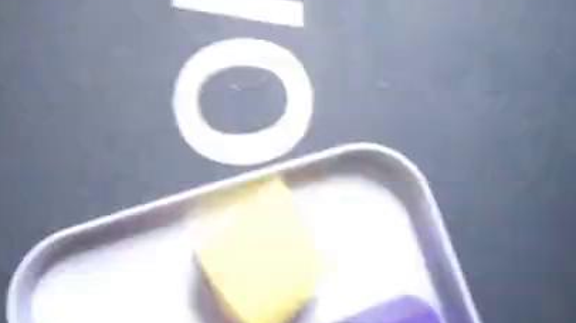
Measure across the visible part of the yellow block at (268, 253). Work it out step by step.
Physical size ≈ 2.7 cm
Edge pixels: (208, 284), (308, 234)
Apparent size = √((308 − 208)² + (284 − 234)²) = 112 px
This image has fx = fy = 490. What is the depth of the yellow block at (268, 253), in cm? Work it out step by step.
Depth = focal length × physical size / apparent size = 490 × 2.7 / 112 = 11.8 cm
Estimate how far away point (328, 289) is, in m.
0.14
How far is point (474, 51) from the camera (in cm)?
15.4
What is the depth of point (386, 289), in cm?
13.8
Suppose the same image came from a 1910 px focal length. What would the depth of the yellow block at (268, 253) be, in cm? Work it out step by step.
Depth = focal length × physical size / apparent size = 1910 × 2.7 / 112 = 46.0 cm
